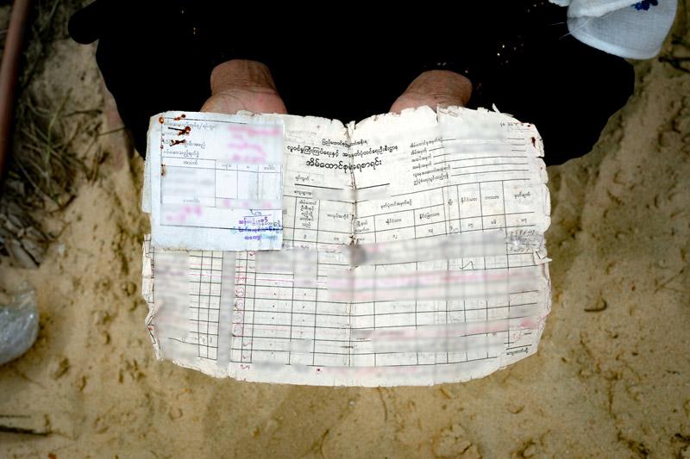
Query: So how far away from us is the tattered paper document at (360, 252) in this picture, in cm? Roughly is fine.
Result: The tattered paper document at (360, 252) sits about 63 centimetres away.
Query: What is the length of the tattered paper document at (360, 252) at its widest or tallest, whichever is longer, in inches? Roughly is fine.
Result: Around 14 inches long.
